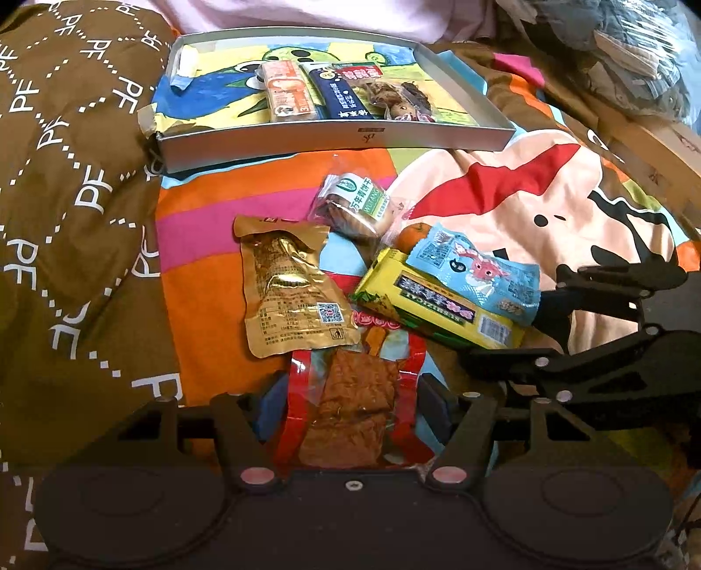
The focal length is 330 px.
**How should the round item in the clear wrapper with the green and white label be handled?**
It should be gripped gently so that its contents are not crushed and its wrapper is not torn.

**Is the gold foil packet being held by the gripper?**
No, the gold foil packet is lying on the fabric and is not held by the gripper.

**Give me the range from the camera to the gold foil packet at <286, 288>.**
184 millimeters

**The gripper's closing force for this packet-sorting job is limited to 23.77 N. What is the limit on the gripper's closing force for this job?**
The gripper's closing force is limited to 23.77 N.

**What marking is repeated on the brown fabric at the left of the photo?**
The brown fabric is marked with repeated white letters reading "PF", along with dotted lines.

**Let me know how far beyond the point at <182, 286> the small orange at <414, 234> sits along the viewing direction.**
49 millimeters

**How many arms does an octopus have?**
An octopus has eight arms.

